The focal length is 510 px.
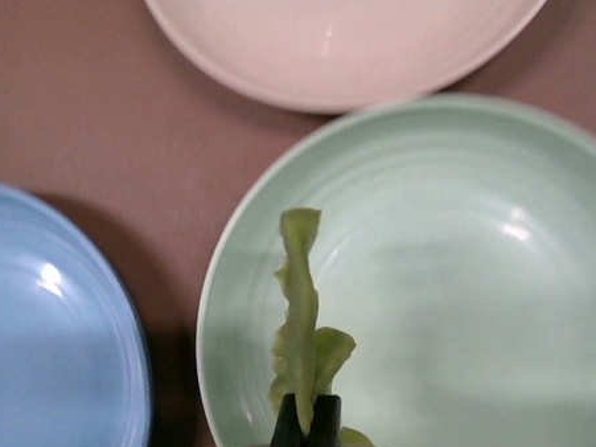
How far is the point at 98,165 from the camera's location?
0.909 feet

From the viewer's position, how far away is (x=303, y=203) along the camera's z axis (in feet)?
0.74

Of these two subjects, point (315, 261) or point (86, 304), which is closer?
point (315, 261)

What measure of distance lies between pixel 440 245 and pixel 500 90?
74mm

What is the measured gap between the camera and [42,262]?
0.28 metres

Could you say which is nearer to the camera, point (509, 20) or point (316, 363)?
point (316, 363)

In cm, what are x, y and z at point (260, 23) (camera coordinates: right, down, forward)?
(-1.7, -9.6, 24.8)

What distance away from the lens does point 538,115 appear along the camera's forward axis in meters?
0.22

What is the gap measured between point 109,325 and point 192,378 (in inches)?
1.98

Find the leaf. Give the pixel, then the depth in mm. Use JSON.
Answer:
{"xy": [300, 325], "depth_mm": 159}

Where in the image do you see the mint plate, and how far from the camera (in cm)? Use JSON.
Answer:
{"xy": [539, 311], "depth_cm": 20.7}

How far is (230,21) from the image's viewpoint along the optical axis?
25.0cm

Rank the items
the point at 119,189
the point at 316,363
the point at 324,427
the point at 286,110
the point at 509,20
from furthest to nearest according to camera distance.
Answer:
1. the point at 119,189
2. the point at 286,110
3. the point at 509,20
4. the point at 316,363
5. the point at 324,427

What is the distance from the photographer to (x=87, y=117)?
0.28 metres

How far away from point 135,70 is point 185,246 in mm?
96

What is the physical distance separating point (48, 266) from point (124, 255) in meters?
0.04

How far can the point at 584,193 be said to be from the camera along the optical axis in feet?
0.67

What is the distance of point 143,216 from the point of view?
0.884 feet

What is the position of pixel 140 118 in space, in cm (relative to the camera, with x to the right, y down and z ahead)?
(-8.0, -5.4, 27.2)
